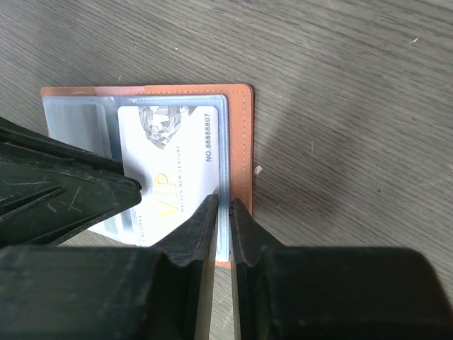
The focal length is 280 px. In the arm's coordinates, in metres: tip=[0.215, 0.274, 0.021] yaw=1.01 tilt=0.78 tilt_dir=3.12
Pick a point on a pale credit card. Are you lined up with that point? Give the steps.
Pale credit card: pixel (168, 142)
Going straight down, the gripper lands at: (222, 203)
Error right in the picture ≈ -0.028 m
Error up in the picture ≈ 0.032 m
Picture right, in the arm's axes = (cos(yaw), sin(yaw)) = (cos(1.01), sin(1.01)) = (0.532, 0.847)
Picture up, in the arm's axes = (-sin(yaw), cos(yaw)) = (-0.847, 0.532)
Move = error right · picture right + error up · picture up = -0.028 · (0.532, 0.847) + 0.032 · (-0.847, 0.532) = (-0.042, -0.007) m
New position = tip + move = (0.215, 0.274) + (-0.042, -0.007) = (0.173, 0.267) m
Distance to move = √((-0.042)² + (-0.007)²) = 0.043 m
Lined up (within 0.02 m)? 0.043 ≥ 0.02, so no
